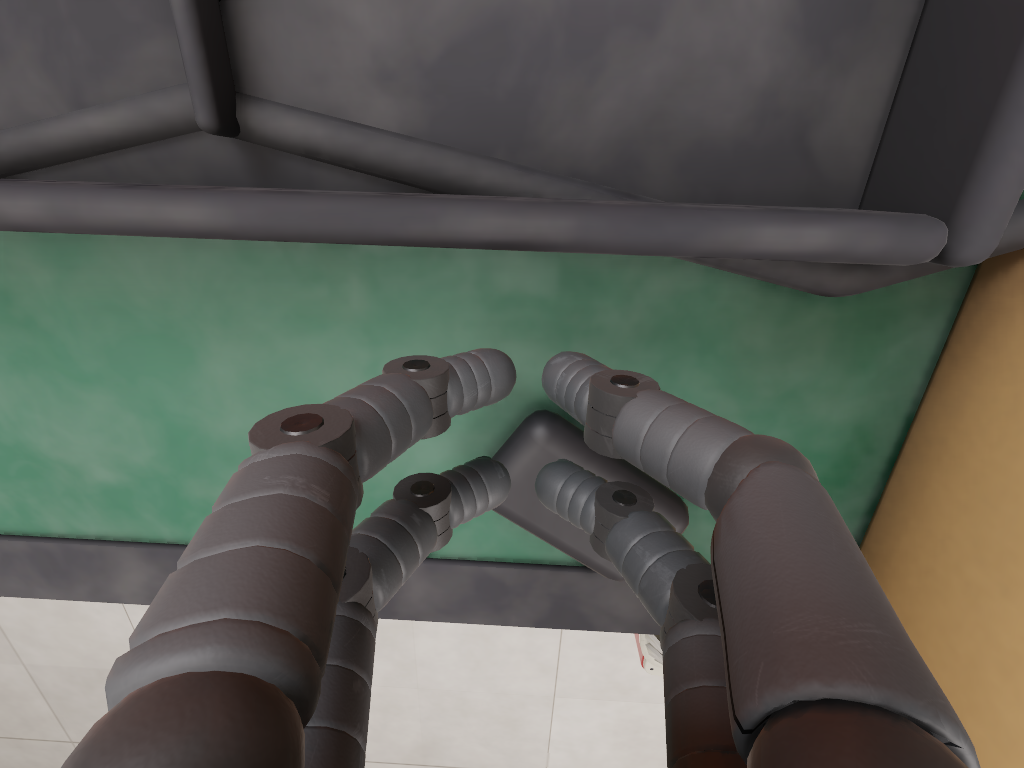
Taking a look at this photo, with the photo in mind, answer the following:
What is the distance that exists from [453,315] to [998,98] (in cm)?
17.8

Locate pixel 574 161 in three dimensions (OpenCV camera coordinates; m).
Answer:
(0.023, -0.080, 0.161)

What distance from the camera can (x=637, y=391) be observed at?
0.327 ft

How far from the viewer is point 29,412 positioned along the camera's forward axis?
0.756ft

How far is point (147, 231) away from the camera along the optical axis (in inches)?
5.13

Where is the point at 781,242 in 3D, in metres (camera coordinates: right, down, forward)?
(0.074, -0.039, 0.123)

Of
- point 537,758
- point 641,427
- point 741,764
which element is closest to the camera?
point 741,764

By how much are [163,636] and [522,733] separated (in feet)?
6.346

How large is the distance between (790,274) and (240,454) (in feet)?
0.878

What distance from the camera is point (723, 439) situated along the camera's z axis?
0.269 ft

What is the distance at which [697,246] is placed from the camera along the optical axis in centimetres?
12.5

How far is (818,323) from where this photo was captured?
0.641 ft

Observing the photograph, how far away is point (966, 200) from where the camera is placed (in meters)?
0.120

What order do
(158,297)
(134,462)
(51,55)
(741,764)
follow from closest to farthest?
(741,764)
(51,55)
(158,297)
(134,462)

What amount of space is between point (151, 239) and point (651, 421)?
8.69 inches

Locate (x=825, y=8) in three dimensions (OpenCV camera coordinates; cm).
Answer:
(9.9, -11.8, 14.1)

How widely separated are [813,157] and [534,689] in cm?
169.3

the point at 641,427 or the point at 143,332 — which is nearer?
the point at 641,427

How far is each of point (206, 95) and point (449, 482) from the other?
0.145 meters

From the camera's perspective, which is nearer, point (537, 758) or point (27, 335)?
point (27, 335)

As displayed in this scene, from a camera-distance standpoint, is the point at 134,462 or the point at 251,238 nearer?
the point at 251,238

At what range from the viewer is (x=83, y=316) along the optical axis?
20.8cm

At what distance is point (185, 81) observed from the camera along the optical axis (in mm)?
156
